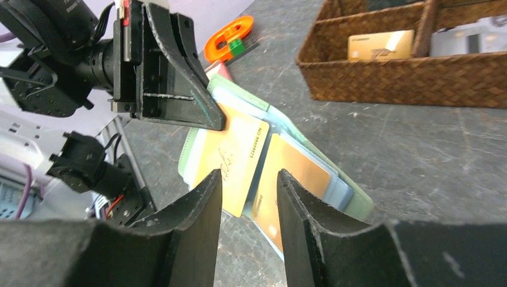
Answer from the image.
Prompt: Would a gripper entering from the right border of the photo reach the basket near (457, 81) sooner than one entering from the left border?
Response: yes

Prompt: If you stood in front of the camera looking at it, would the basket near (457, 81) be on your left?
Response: yes

